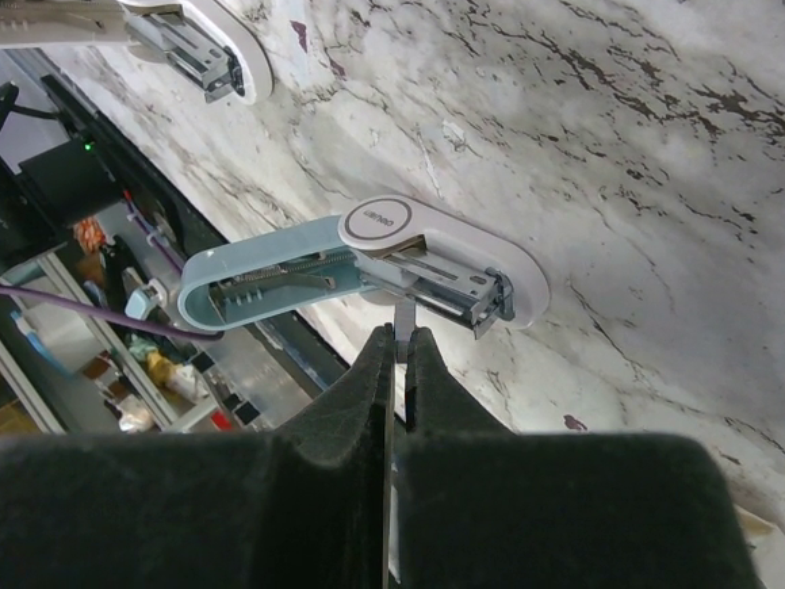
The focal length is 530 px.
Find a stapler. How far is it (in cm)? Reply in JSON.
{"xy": [394, 244], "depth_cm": 15.5}
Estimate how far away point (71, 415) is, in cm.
213.2
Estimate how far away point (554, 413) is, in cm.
18.5
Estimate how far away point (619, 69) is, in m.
0.096
